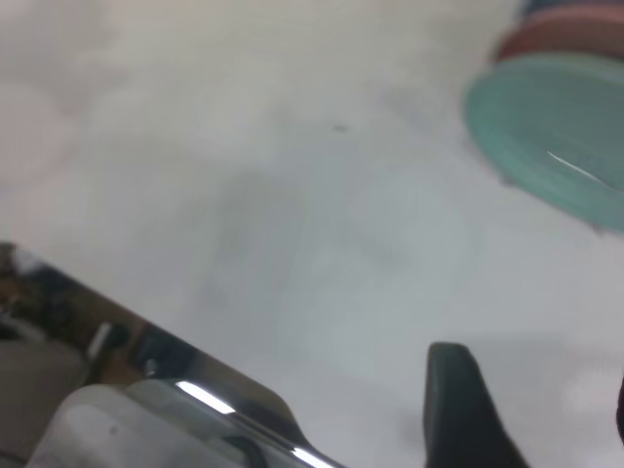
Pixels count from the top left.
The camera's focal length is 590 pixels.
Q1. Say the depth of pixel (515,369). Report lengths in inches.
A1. 19

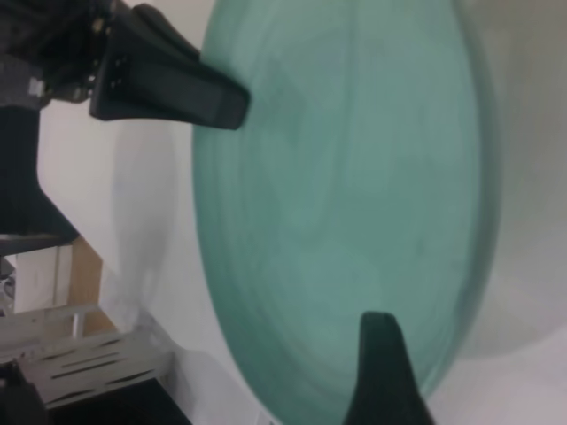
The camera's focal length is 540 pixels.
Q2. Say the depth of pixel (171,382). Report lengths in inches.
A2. 50

